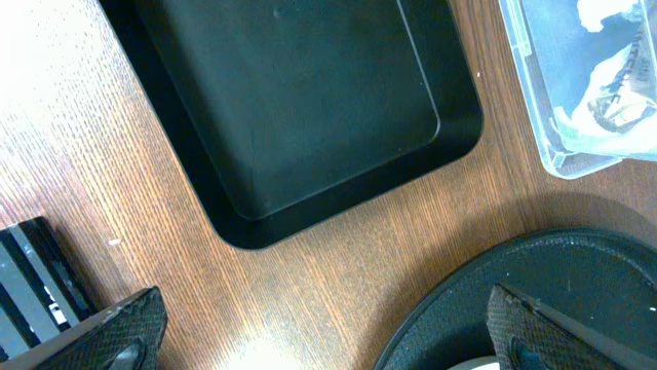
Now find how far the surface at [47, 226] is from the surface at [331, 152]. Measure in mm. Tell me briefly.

The real-world distance between the surface at [331, 152] and the surface at [47, 226] is approximately 197 millimeters.

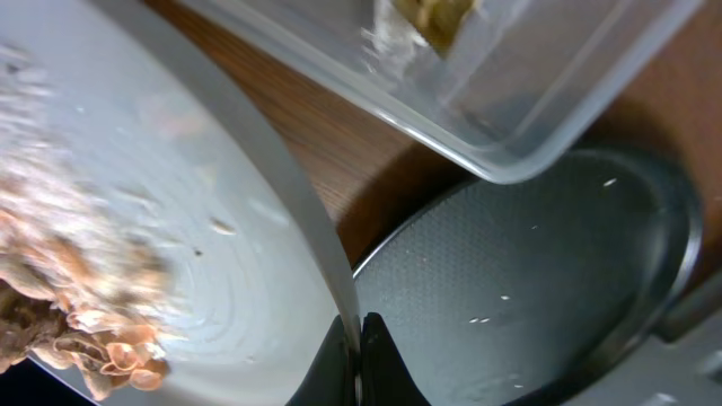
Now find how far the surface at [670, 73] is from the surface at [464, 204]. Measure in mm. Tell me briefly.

The real-world distance between the surface at [464, 204] and the surface at [670, 73] is approximately 165 millimeters.

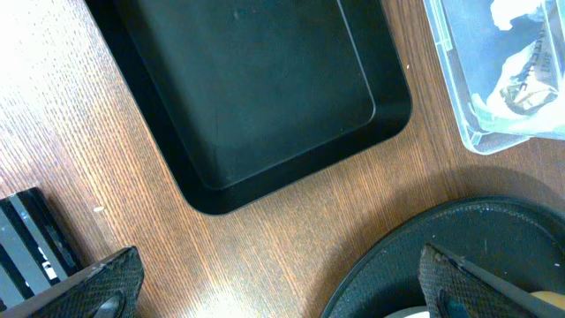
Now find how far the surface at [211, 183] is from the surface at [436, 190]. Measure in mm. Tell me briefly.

The real-world distance between the surface at [436, 190] and the surface at [211, 183] is approximately 220 millimeters.

